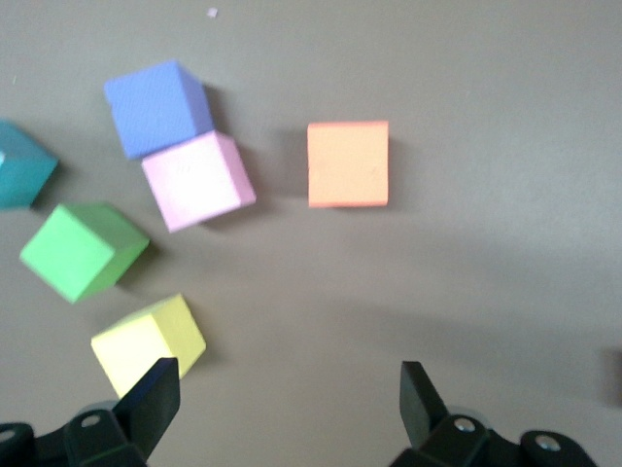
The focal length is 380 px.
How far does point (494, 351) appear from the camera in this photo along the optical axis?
1.195ft

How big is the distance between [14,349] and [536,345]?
53.2cm

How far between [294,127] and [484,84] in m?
0.169

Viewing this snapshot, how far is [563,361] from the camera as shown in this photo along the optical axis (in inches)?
14.26

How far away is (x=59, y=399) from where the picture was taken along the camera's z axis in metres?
0.399

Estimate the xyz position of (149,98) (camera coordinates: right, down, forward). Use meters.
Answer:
(-0.125, -0.105, 0.284)

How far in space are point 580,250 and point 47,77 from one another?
1.695 feet

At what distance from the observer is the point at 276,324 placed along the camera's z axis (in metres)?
0.371

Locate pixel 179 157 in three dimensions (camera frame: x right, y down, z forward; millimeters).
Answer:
(-104, -62, 291)

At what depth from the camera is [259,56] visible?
331 millimetres

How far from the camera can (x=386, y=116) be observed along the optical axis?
33.4cm

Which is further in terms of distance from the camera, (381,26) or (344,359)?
(344,359)

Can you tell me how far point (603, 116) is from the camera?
324 mm

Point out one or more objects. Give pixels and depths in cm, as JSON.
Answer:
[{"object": "green block", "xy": [83, 249], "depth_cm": 30.8}, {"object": "yellow block", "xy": [147, 343], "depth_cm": 31.9}]

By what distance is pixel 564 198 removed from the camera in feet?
1.105

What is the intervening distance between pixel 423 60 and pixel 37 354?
479 millimetres

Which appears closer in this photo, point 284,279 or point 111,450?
point 111,450

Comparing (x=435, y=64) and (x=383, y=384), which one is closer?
(x=435, y=64)
